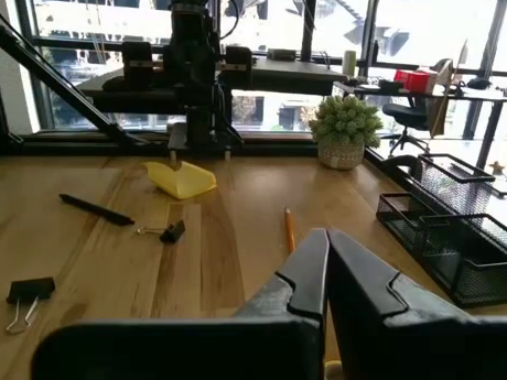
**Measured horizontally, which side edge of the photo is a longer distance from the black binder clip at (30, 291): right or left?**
Right

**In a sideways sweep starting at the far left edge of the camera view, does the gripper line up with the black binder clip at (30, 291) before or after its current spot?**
Before

